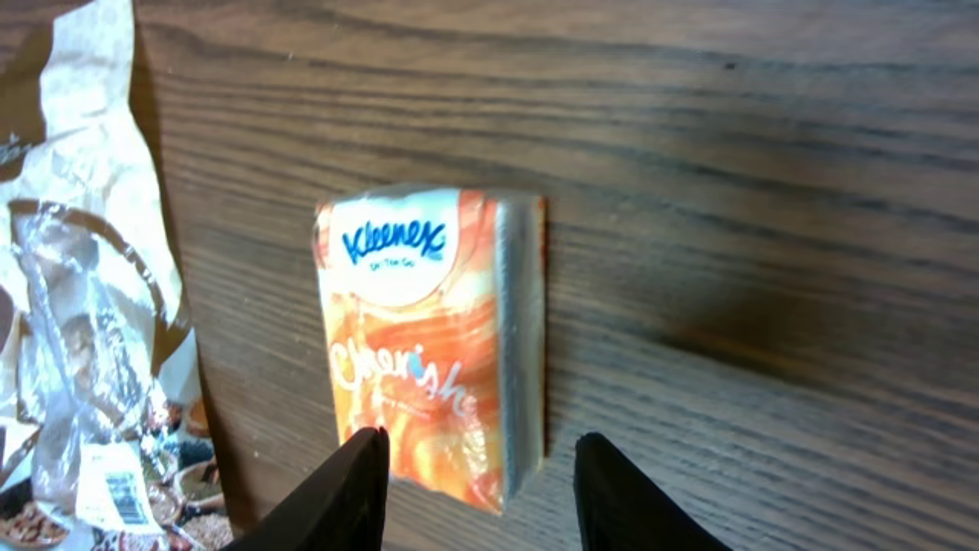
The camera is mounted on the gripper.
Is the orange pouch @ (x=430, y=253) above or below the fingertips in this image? above
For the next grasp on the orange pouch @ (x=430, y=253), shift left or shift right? left
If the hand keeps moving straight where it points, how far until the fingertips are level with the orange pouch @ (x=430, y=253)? roughly 2.8 centimetres
